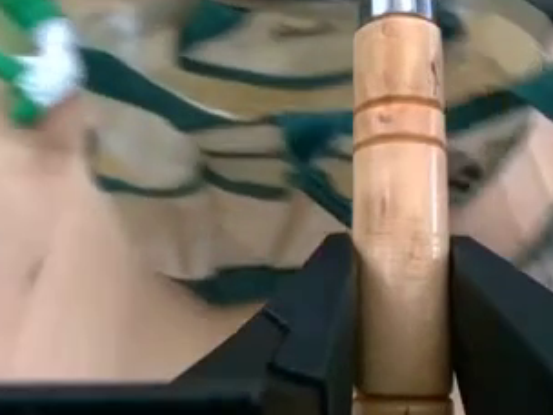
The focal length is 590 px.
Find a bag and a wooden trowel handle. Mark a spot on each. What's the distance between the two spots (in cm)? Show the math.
Bag: pixel (217, 77), depth ≈ 25.8 cm
Wooden trowel handle: pixel (402, 412), depth ≈ 8.7 cm
Offset across the image ≈ 9.9 cm
Depth offset = 25.8 − 8.7 = 17.1 cm
Straight-line distance = √(offset across the image² + depth offset²) = √(9.9² + 17.1²) = 19.8 cm
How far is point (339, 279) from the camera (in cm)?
8.5
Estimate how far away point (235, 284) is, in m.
0.31
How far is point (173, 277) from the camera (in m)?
0.30
